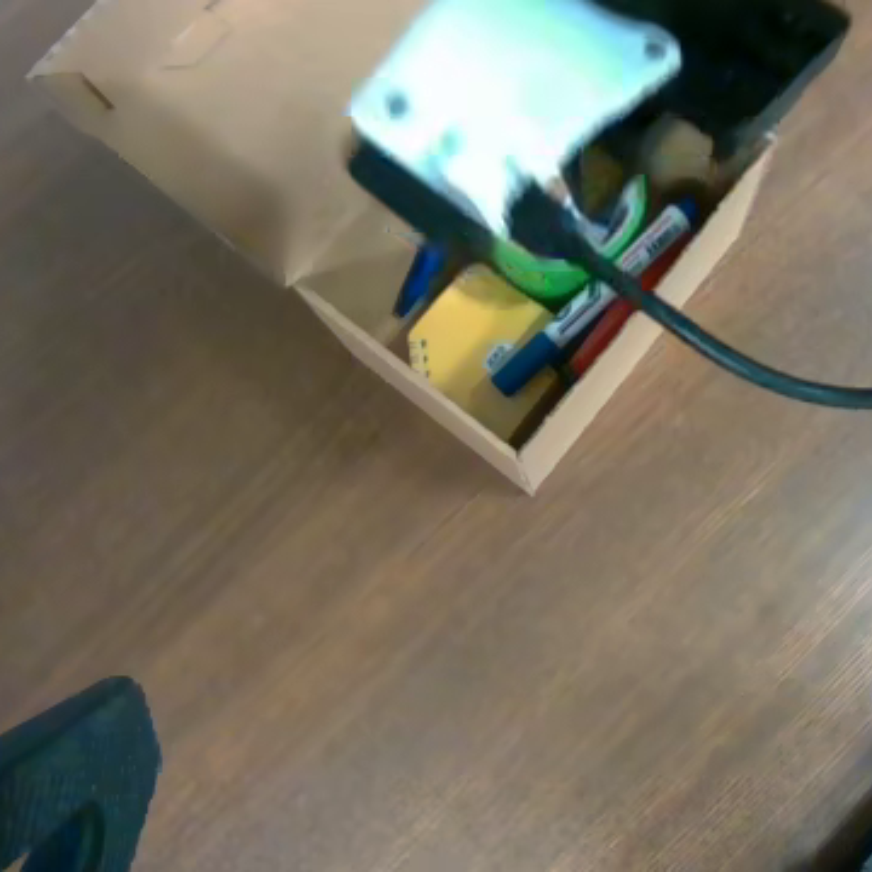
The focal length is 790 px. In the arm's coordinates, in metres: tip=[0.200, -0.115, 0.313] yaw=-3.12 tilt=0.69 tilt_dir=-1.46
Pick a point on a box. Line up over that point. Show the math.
Box: pixel (209, 83)
Where the gripper would land: (586, 645)
Gap right in the picture ≈ -0.178 m
Gap up in the picture ≈ 0.263 m
Picture right, in the arm's axes = (cos(yaw), sin(yaw)) = (cos(-3.12), sin(-3.12)) = (-1.000, -0.022)
Picture up, in the arm's axes = (-sin(yaw), cos(yaw)) = (0.022, -1.000)
Move = gap right × picture right + gap up × picture up = -0.178 × (-1.000, -0.022) + 0.263 × (0.022, -1.000) = (0.184, -0.259) m
Target = tip + move = (0.200, -0.115) + (0.184, -0.259) = (0.384, -0.374) m
Length of the move = √(0.184² + (-0.259)²) = 0.318 m
Lined up before the move (within 0.02 m)? 0.318 ≥ 0.02, so no
